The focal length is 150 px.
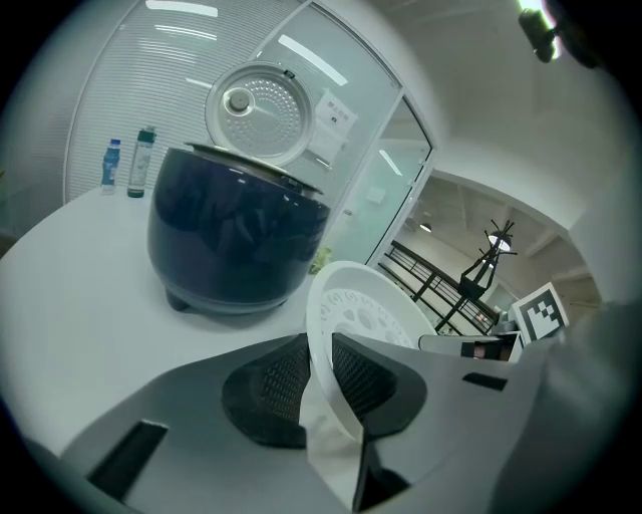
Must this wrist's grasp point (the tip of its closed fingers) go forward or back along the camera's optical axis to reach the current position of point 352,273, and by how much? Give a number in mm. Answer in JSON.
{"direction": "forward", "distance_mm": 68}

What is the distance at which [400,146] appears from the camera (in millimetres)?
1580

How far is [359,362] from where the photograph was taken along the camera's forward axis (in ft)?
0.252

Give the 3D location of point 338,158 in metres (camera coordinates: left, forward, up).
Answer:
(-0.152, 1.073, 0.806)

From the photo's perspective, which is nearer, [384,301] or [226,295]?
[226,295]

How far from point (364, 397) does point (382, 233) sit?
2087 millimetres

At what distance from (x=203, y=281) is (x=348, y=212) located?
2.449 meters

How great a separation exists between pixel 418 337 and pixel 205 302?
11.04 inches

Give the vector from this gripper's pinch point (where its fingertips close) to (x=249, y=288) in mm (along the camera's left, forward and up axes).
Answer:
(88, 54, 20)

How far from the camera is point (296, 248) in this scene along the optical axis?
0.183 meters

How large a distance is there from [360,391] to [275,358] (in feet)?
0.176

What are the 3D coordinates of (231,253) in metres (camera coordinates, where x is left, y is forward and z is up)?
(0.086, 0.136, 0.006)

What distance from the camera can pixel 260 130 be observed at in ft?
0.925

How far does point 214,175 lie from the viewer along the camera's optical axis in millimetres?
104

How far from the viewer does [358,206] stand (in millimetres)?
2217

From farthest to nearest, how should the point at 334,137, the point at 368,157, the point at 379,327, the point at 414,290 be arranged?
the point at 414,290
the point at 368,157
the point at 334,137
the point at 379,327

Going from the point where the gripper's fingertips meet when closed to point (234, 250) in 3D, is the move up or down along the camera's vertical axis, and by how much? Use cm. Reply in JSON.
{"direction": "up", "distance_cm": 6.2}

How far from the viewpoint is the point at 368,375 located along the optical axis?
2.70 inches

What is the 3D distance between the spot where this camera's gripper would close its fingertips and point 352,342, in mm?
22

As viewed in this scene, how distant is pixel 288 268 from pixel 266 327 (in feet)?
0.414

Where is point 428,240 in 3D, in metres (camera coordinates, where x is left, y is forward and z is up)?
(-4.038, 4.894, 0.704)

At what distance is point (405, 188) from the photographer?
170.0cm

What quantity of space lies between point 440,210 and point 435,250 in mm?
1466

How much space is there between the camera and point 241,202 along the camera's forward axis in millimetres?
119

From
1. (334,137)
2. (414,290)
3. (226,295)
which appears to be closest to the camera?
(226,295)

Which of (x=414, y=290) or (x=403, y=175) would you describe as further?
(x=414, y=290)
